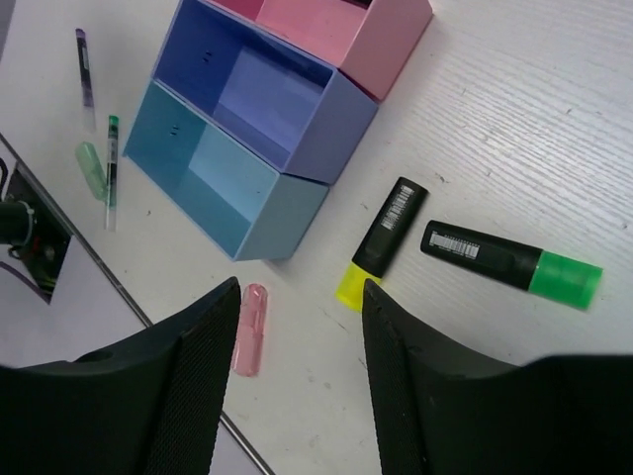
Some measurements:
Relative to my fingertips, how far to the side is the yellow-capped highlighter near (386,237)? [cm] Number only. Positive means right.
Answer: 5.6
Is the gripper going to be short of the yellow-capped highlighter near (386,237) even after moving 20 centimetres in the direction it points? Return a boolean.
Answer: false
